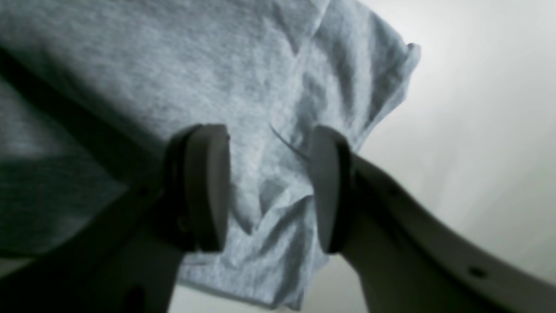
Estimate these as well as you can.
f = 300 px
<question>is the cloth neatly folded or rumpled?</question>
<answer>rumpled</answer>
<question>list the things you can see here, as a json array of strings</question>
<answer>["grey fabric item", "pale surface", "black gripper fingers"]</answer>
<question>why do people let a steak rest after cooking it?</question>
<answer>resting helps the meat hold on to its juices when you cut it.</answer>
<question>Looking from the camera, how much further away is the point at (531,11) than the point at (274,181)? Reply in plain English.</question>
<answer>I'd say 0.080 metres.</answer>
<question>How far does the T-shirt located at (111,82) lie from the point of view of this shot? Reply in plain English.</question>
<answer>Looks like 0.147 metres.</answer>
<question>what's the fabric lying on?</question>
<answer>a plain pale surface</answer>
